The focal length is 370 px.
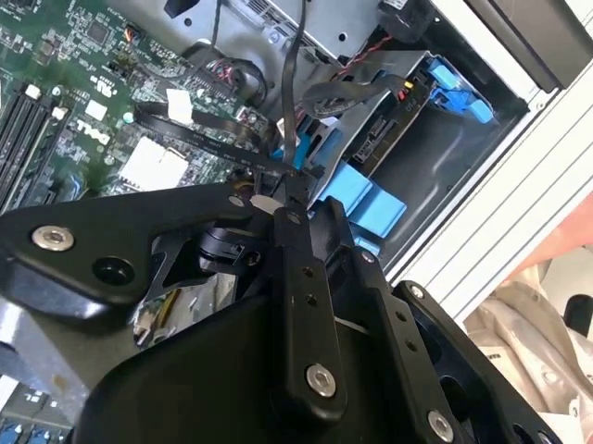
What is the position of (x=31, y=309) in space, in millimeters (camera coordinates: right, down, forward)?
(-46, 15, 63)

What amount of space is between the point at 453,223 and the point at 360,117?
275mm

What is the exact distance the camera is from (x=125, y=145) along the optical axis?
0.309m

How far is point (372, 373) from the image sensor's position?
3.16 inches

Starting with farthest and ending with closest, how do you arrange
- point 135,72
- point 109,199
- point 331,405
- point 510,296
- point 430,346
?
1. point 510,296
2. point 135,72
3. point 430,346
4. point 109,199
5. point 331,405

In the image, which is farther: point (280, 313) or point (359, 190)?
point (359, 190)

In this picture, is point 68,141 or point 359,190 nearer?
point 359,190

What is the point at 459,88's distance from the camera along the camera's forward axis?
21.2 centimetres

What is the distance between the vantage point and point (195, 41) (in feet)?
0.978

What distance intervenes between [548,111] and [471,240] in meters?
0.167

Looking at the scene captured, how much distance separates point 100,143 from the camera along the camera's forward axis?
305mm

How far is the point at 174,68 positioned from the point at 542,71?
25.3 centimetres

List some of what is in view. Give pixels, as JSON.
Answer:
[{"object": "thin black disk wire", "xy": [289, 104]}]

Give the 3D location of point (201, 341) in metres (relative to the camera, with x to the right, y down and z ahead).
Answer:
(-0.018, 0.023, 0.069)

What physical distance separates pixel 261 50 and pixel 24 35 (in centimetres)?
17.5

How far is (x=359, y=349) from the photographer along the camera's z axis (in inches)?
3.36

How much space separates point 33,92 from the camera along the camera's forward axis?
26.6cm

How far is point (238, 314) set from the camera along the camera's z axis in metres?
0.079
